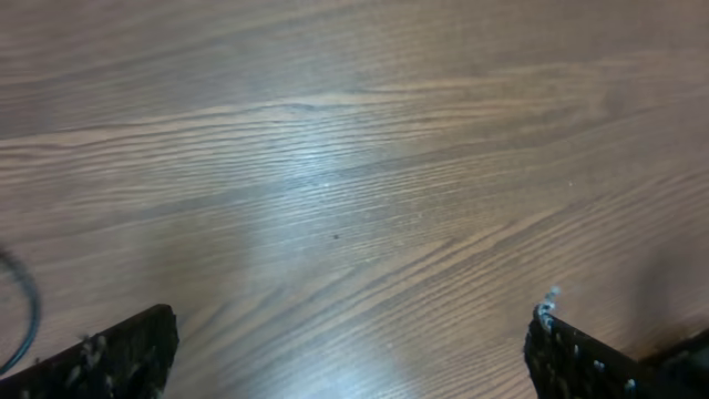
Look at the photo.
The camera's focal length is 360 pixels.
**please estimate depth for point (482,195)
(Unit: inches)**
14.9

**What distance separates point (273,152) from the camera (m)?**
0.320

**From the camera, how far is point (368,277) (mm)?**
338

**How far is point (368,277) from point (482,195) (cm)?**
15.0

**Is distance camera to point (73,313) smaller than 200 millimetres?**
Nope

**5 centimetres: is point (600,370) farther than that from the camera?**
Yep

